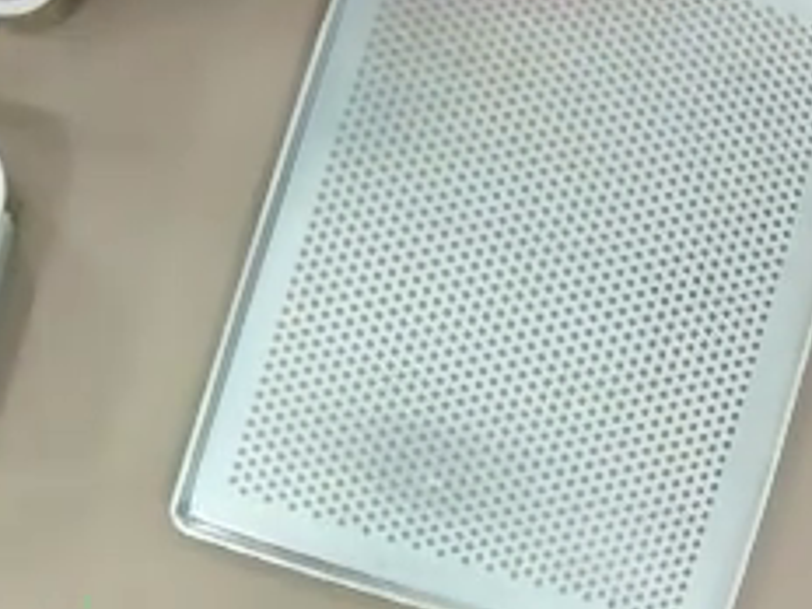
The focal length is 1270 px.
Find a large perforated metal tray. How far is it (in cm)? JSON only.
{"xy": [530, 299], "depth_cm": 68.3}
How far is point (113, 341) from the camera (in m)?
0.689
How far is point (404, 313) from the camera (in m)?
0.685
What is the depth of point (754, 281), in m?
0.681
